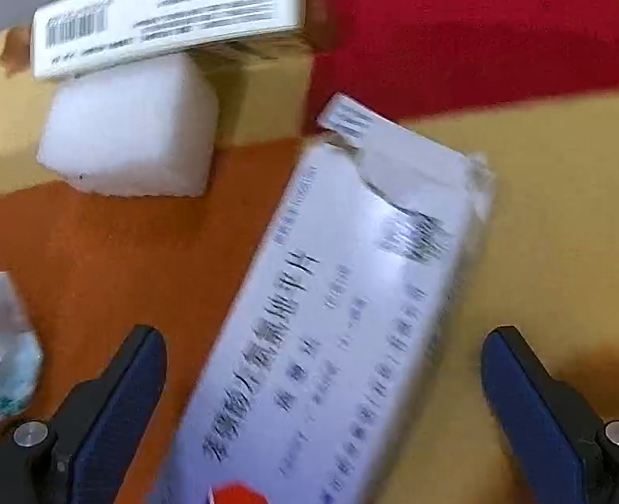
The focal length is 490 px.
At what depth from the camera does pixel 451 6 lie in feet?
0.542

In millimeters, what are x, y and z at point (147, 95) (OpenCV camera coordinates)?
(-51, -48, 142)

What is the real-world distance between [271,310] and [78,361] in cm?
8.0

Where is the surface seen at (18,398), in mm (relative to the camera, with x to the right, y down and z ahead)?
(-97, 51, 138)

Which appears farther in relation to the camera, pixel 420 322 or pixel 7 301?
pixel 7 301

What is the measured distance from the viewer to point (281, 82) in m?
0.172

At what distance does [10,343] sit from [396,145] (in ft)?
0.443

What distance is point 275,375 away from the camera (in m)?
0.109

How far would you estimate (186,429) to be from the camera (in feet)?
0.361

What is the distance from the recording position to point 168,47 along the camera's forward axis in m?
0.137

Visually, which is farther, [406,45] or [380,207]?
[406,45]

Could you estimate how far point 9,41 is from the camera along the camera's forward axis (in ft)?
0.860

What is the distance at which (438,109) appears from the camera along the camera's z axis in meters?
0.149

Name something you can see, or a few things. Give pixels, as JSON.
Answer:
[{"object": "medicine box", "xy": [335, 357]}]

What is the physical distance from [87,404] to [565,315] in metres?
0.114

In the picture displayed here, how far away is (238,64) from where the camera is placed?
0.176m

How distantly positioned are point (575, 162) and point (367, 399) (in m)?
0.091

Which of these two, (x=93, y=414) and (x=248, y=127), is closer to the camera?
(x=93, y=414)
